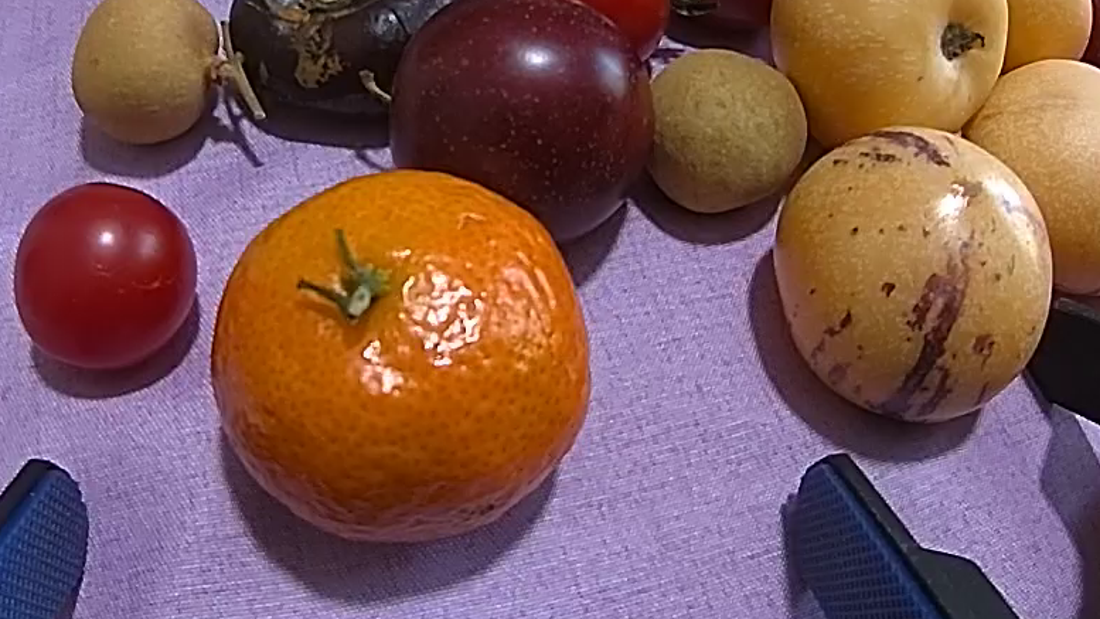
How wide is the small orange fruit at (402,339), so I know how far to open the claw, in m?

approximately 0.043 m

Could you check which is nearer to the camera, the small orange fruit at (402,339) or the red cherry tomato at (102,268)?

the small orange fruit

